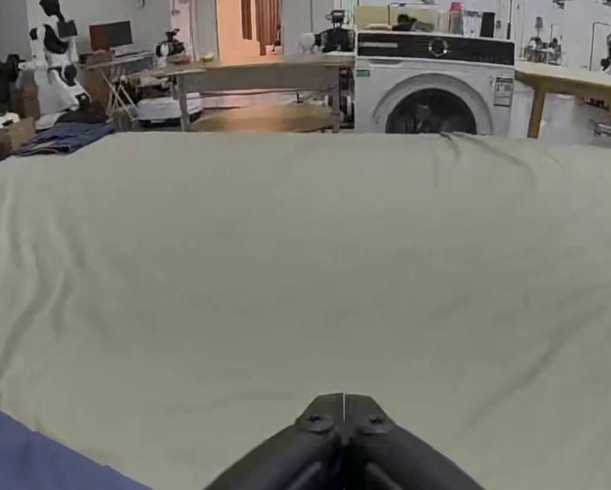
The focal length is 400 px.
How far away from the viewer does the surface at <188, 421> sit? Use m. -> The depth is 0.286 metres.
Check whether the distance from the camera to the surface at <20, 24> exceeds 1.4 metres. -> yes
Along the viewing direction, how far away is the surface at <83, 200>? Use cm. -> It's about 68.6 centimetres away.
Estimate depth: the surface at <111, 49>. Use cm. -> I'd say 457.8 centimetres.
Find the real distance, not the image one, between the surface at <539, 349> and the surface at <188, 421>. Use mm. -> 315 millimetres or so.
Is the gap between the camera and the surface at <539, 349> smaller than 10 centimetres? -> no
